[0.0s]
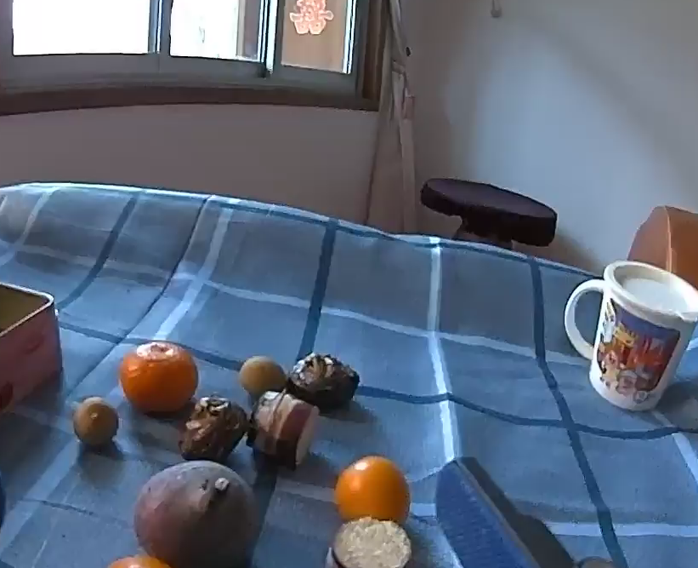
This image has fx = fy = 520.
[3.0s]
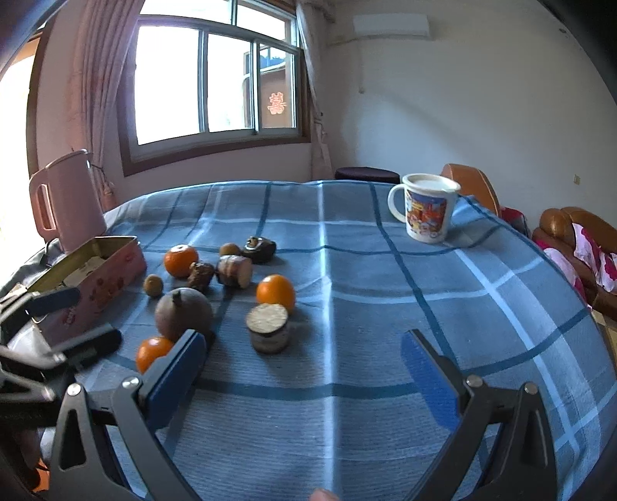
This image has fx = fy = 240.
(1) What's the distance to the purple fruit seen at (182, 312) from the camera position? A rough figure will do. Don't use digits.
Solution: Sixteen centimetres.
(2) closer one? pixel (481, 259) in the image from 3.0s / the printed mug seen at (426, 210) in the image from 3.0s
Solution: Pixel (481, 259) in the image from 3.0s.
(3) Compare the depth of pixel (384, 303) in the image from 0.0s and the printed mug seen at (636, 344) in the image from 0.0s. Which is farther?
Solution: Pixel (384, 303) in the image from 0.0s.
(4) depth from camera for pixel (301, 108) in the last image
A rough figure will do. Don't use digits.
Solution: Two hundred five centimetres.
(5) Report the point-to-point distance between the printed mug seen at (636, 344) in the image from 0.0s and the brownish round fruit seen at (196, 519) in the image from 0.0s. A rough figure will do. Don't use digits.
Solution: Thirty-five centimetres.
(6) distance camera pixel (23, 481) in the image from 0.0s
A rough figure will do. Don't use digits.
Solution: Twenty-one centimetres.
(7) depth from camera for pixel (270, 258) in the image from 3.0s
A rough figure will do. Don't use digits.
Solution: Thirty centimetres.
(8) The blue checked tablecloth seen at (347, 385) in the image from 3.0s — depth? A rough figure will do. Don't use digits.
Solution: Fifteen centimetres.
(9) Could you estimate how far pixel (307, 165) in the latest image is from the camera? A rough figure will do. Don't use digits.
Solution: Two hundred thirty-eight centimetres.
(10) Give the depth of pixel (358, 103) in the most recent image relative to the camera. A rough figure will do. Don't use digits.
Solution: Two hundred six centimetres.
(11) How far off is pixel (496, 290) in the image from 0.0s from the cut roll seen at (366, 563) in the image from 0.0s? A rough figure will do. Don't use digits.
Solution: Thirty-four centimetres.
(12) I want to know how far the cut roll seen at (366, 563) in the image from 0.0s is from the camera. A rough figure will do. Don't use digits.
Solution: Nineteen centimetres.
